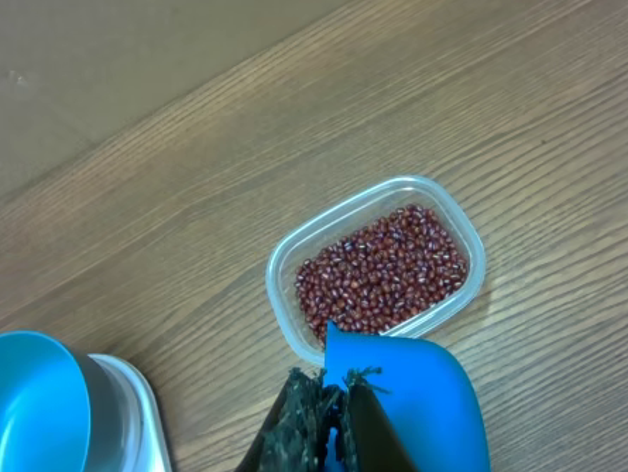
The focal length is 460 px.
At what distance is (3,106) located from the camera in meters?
0.504

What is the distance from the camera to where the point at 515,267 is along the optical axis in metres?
0.380

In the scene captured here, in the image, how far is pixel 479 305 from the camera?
0.378 meters

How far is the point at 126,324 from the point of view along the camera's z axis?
47.5 centimetres

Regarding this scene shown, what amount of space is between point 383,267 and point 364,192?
0.062 meters

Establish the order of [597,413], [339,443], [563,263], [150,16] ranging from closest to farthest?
[339,443], [597,413], [563,263], [150,16]

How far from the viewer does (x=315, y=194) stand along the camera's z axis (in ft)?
1.525

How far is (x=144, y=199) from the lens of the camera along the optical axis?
0.528 m

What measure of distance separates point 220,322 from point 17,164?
0.341 m

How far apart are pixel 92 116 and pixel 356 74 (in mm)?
315

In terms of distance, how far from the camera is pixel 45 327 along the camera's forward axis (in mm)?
504

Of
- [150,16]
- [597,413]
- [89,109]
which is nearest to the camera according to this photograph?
[597,413]

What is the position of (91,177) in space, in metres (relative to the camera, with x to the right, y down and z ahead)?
(-0.268, -0.071, 0.566)

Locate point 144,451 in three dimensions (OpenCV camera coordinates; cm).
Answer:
(-14.2, 18.2, 39.4)

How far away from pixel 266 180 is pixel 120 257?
18.0 cm

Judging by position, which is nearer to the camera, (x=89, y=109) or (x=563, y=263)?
(x=563, y=263)

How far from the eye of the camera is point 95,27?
0.472 metres

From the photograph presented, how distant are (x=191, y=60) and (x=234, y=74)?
0.052m

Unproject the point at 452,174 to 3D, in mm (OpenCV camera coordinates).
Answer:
(132, -58, 428)

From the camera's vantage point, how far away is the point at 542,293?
367 mm

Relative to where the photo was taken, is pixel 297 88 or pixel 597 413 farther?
pixel 297 88

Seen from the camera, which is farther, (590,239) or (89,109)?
(89,109)

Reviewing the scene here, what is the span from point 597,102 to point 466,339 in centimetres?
25.6
